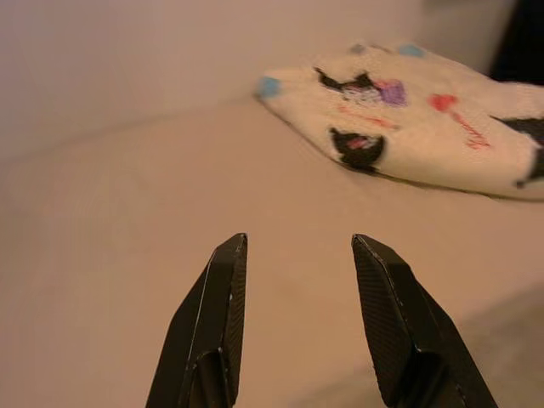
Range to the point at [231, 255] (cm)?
9.3
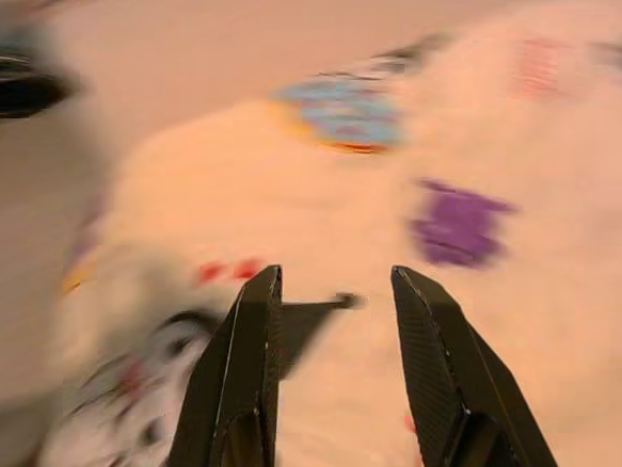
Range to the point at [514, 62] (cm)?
57.8
